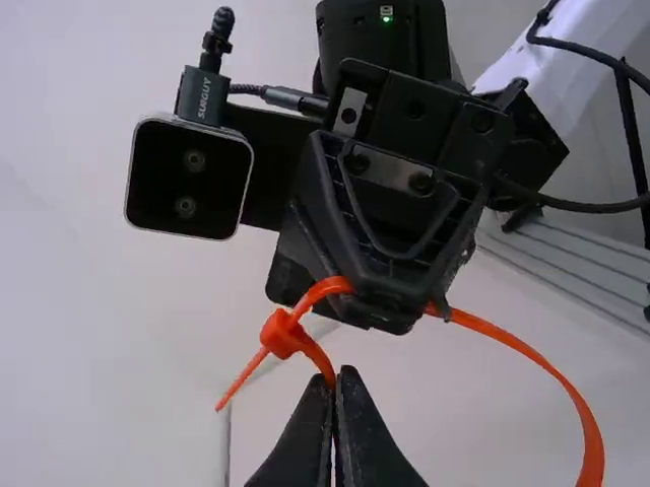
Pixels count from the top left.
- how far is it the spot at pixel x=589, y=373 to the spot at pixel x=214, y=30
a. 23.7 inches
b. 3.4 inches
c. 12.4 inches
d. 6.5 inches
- a
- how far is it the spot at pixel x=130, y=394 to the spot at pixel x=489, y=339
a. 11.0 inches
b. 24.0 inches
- b
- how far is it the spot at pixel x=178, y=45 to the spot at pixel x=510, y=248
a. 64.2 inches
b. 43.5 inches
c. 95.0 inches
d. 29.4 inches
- d
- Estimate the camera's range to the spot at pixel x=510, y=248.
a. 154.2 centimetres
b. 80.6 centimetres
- b
